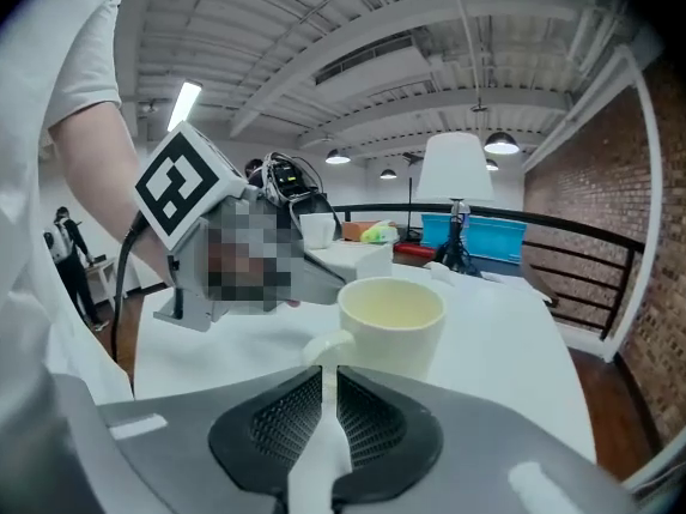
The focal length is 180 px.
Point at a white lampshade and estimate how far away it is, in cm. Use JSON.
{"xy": [454, 173], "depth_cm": 33.5}
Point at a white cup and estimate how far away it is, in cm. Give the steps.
Pixel: (319, 225)
Endpoints: (302, 231), (334, 231)
Span in the image = 334 - 302 = 32 px
Real span ≈ 7.3 cm
Depth = focal length · real span / span in the image = 180 · 7.3 / 32 = 41.1 cm
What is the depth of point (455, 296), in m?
0.303
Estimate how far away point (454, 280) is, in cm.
36.4
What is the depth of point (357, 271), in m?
0.274
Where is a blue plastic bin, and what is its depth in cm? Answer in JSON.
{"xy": [481, 236], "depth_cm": 53.6}
